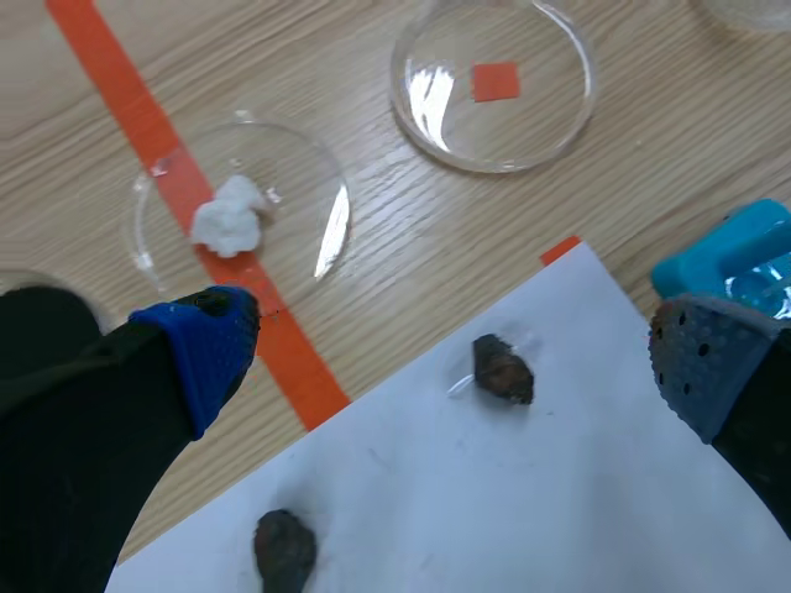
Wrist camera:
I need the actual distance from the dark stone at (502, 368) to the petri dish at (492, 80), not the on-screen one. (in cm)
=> The estimated distance from the petri dish to the dark stone is 13.6 centimeters.
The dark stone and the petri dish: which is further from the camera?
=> Out of the dark stone and the petri dish, the one further from the camera is the petri dish.
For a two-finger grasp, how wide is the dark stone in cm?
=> The dark stone is roughly 2.0 centimeters across.
